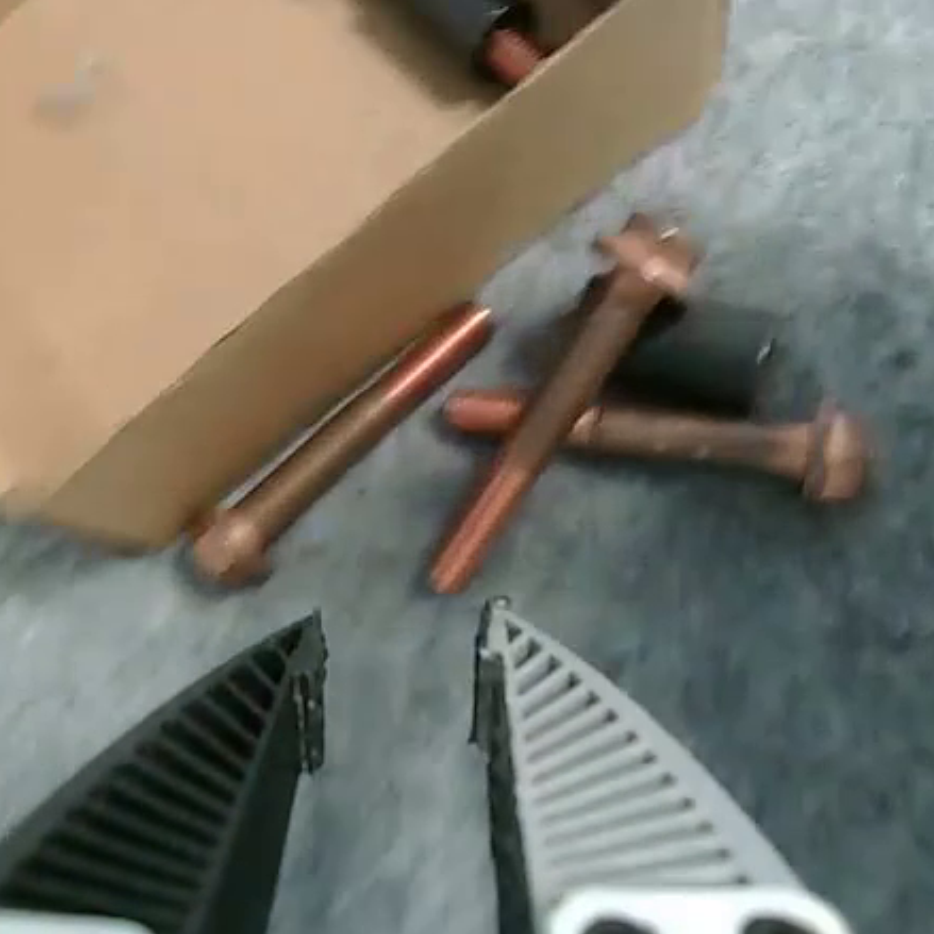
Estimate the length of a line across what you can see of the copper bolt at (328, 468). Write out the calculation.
True span: about 7.5 cm
Edges: (203, 575), (492, 331)
Apparent span = sqrt((492 - 203)^2 + (575 - 331)^2) = 378 px
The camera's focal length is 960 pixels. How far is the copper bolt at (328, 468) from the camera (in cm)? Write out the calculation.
Distance from the camera = focal length * true span / apparent span = 960 * 7.5 / 378 = 19.0 cm
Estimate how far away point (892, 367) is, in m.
0.171
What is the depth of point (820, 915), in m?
0.074
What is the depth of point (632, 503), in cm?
17.9
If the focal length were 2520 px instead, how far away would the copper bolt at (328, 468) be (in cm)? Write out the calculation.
Distance from the camera = focal length * true span / apparent span = 2520 * 7.5 / 378 = 50.0 cm
